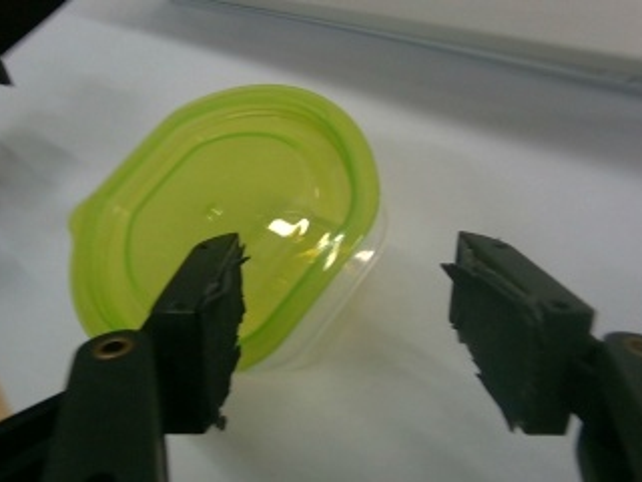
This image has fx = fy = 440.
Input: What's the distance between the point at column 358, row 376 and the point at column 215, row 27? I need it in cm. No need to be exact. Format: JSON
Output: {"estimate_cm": 27}
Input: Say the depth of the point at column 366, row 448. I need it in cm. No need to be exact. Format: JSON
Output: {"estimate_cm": 15}
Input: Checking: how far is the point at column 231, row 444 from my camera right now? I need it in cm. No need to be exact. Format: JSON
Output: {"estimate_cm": 16}
